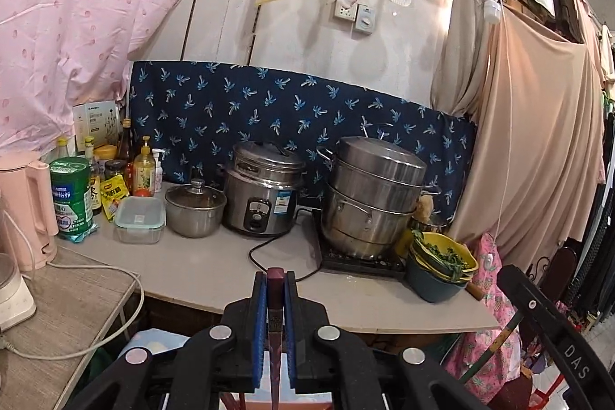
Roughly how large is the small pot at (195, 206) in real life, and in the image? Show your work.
True span ≈ 17.4 cm
Edge pixels: (195, 179), (195, 237)
Apparent span = 237 - 179 = 58 px
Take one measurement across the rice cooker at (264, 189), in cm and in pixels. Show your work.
True span ≈ 22.7 cm
Edge pixels: (225, 184), (298, 194)
Apparent span = √((298 - 225)² + (194 - 184)²) = 74 px
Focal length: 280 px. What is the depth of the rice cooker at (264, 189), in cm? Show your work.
Distance = focal length · true span / apparent span = 280 · 22.7 / 74 = 85.9 cm
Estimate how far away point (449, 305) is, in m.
0.69
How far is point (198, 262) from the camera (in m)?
0.70
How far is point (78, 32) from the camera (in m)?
0.55
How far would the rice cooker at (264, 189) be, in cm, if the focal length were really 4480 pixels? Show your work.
Distance = focal length · true span / apparent span = 4480 · 22.7 / 74 = 1374.3 cm
